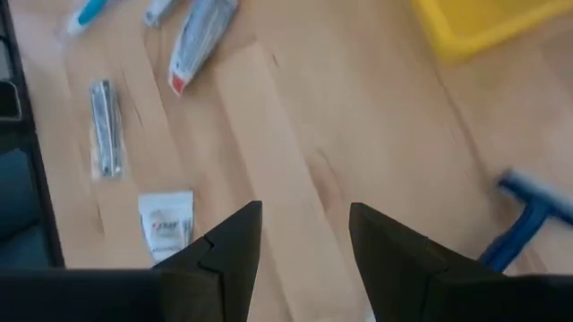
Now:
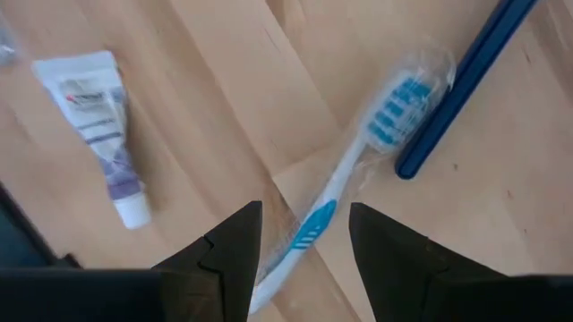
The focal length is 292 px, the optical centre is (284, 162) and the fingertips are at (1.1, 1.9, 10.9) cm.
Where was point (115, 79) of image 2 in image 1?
[190, 210]
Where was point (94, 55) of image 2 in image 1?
[180, 194]
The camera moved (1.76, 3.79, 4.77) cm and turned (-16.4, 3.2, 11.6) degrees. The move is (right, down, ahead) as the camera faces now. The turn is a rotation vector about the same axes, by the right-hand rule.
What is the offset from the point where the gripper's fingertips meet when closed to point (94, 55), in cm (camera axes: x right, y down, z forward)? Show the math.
Match in image 1: (180, 194)
Lens distortion: small
Corrected for the turn = (180, 194) rotated by (16.4, -3.2, -11.6) degrees = (162, 133)
Disparity in y = 133 − 55 = 78 px
Pixels from centre = 133 − 162 = -29 px
Depth = (focal length × move down − pixels from centre × move ahead) ÷ disparity = (292 × 3.79 − (-29) × 4.77) ÷ 78 = (1106.68 − (-138.33)) ÷ 78 = 1245.01 ÷ 78 = 16.0 cm
Right of the camera ≈ -10.6 cm
Down from the camera ≈ -5.9 cm
Offset = (right, down, depth) − fingertips = (-10.6, -5.9, 16.0) − (1.1, 1.9, 10.9) = (-11.7, -7.8, 5.1) cm
Would the fingertips close on that exact spot? no
